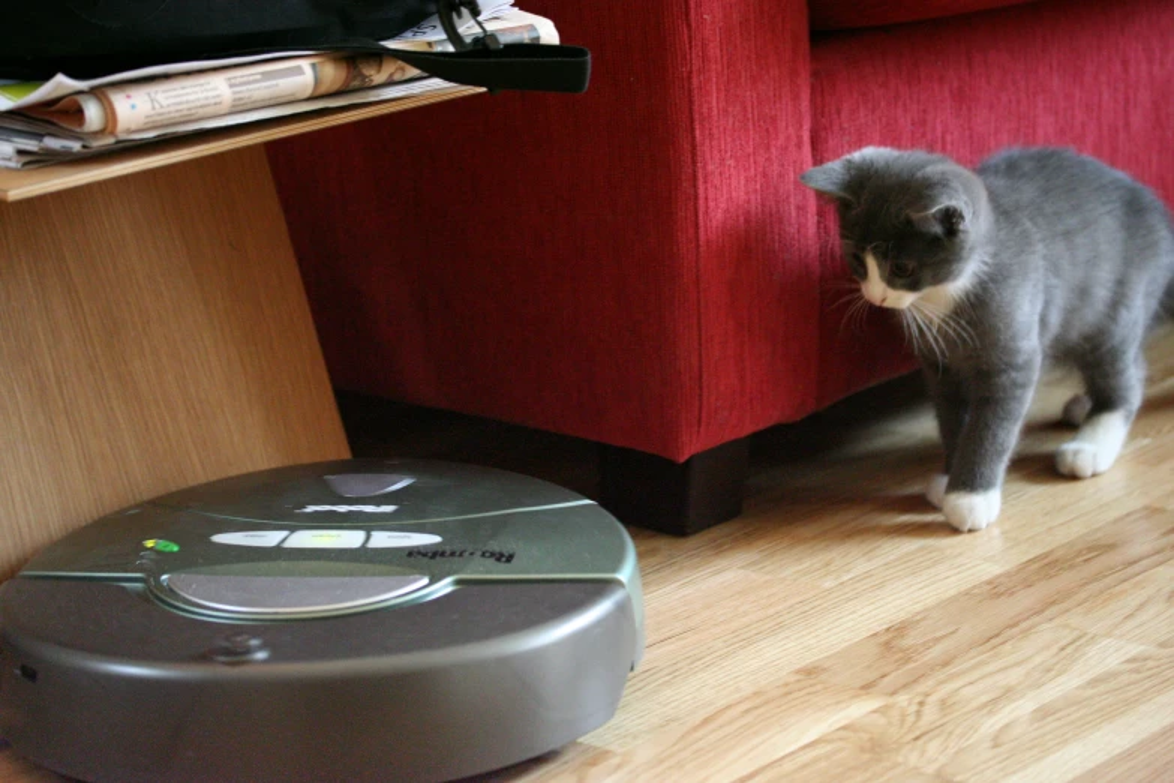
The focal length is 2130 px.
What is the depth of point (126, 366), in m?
1.248
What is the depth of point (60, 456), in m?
1.213
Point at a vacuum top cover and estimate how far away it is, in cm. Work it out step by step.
Pixel: (345, 540)
Opposite edges: (21, 572), (619, 527)
Size in pixels = √((619 - 21)² + (572 - 527)²) = 600 px
Actual size ≈ 31.8 cm
Distance = focal length × actual size / size in pixels = 2130 × 31.8 / 600 = 112.9 cm
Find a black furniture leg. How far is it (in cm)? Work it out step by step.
Pixel: (675, 488)
Opposite edges: (600, 491), (744, 483)
Size in pixels = √((744 - 600)² + (491 - 483)²) = 144 px
Actual size ≈ 9.3 cm
Distance = focal length × actual size / size in pixels = 2130 × 9.3 / 144 = 137.6 cm
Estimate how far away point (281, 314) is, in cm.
132.1
